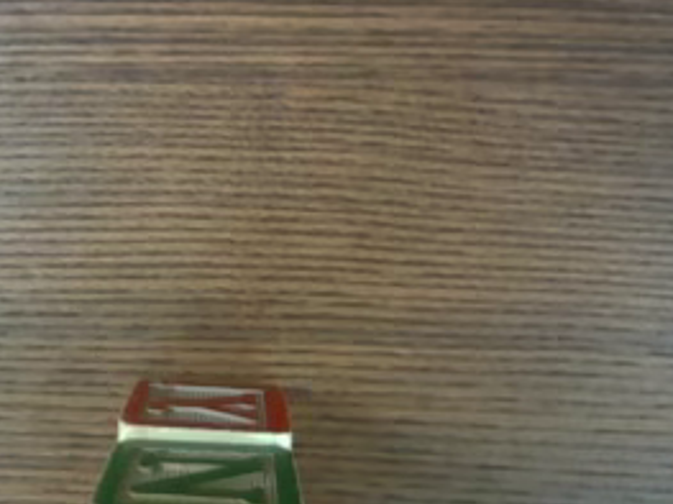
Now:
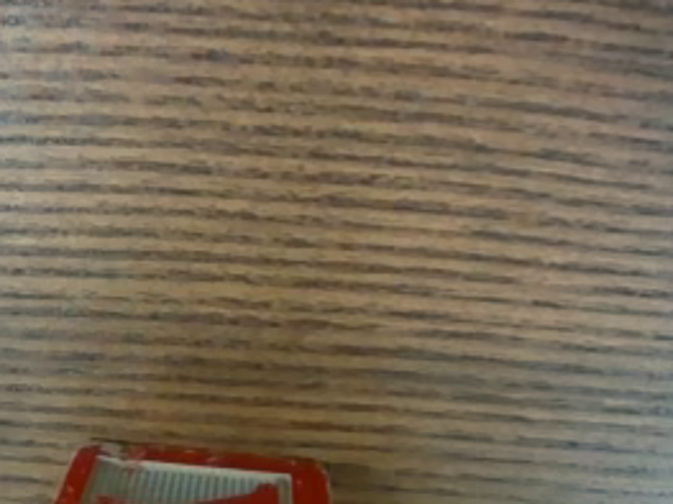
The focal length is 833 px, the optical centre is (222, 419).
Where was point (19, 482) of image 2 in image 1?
[99, 411]
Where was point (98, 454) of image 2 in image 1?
[149, 383]
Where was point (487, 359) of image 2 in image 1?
[370, 318]
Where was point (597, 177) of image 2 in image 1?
[416, 212]
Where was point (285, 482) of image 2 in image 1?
[259, 392]
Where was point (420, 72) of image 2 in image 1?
[318, 161]
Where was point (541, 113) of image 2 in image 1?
[382, 180]
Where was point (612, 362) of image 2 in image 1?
[441, 316]
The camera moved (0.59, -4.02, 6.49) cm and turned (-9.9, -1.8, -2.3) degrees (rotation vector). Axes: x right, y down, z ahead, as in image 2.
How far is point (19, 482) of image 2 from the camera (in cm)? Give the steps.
Same point in image 1: (99, 411)
Lens distortion: small
Without the rotation = (99, 411) rotated by (9.9, 1.8, 2.3) degrees = (127, 261)
Shift in y = 261 - 482 = -221 px
Pixels from centre = 261 - 419 = -158 px
Depth = (focal length × move down - pixels from centre × move ahead) / shift = (833 × (-4.02) - (-158) × 6.49) / (-221) = (-3348.66 - (-1025.42)) / (-221) = -2323.24 / (-221) = 10.5 cm
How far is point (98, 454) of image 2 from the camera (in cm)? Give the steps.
Same point in image 1: (149, 383)
Lens distortion: small
Without the rotation = (149, 383) rotated by (9.9, 1.8, 2.3) degrees = (178, 234)
Shift in y = 234 - 454 = -220 px
Pixels from centre = 234 - 419 = -185 px
Depth = (focal length × move down - pixels from centre × move ahead) / shift = (833 × (-4.02) - (-185) × 6.49) / (-220) = (-3348.66 - (-1200.65)) / (-220) = -2148.01 / (-220) = 9.8 cm
